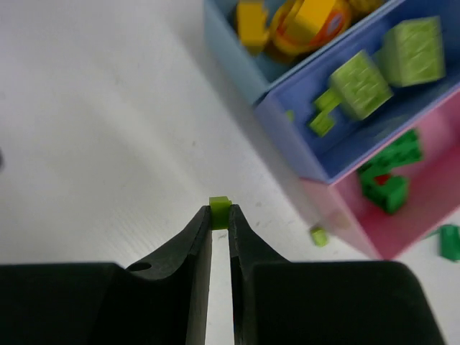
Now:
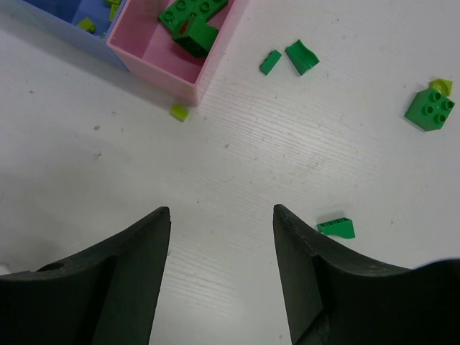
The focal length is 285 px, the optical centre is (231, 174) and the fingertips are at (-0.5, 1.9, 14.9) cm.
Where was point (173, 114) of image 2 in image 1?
[312, 234]
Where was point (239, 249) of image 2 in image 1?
out of view
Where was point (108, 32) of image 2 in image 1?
[337, 176]
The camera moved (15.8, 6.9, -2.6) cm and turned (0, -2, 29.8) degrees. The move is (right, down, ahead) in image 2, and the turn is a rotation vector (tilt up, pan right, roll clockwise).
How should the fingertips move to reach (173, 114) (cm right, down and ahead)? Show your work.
In image 1: (312, 234)
Lens distortion: small
With the camera's turn undone = (312, 234) rotated by (0, 2, -29.8) degrees = (342, 183)
Parallax in x = 342 - 173 = 169 px
Pixels from centre = 342 - 231 = 111 px
Depth = (focal length * move right - pixels from centre * move ahead) / parallax = (285 * 15.8 - 111 * (-2.6)) / 169 = (4503 - (-288.6)) / 169 = 4791.6 / 169 = 28.4 cm
Right of the camera = (x - centre x) * depth / focal length = (173 - 231) * 28.4 / 285 = -5.8 cm
Down from the camera = (y - centre y) * depth / focal length = (114 - 174) * 28.4 / 285 = -6.0 cm
Offset = (right, down, depth) - fingertips = (-5.8, -6.0, 28.4) - (-0.5, 1.9, 14.9) = (-5.3, -7.9, 13.5) cm
If I closed now, would that point be between the fingertips? no
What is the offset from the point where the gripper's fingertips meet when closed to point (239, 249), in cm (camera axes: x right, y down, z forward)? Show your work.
In image 1: out of view, so can't triangulate
Depth by eye ≈ 29.4 cm
Right of the camera = (x - centre x) * depth / focal length = (239 - 231) * 29.4 / 285 = 0.8 cm
Down from the camera = (y - centre y) * depth / focal length = (249 - 174) * 29.4 / 285 = 7.7 cm
Offset = (right, down, depth) - fingertips = (0.8, 7.7, 29.4) - (-0.5, 1.9, 14.9) = (1.3, 5.8, 14.5) cm
If I closed now, would that point be between the fingertips? no
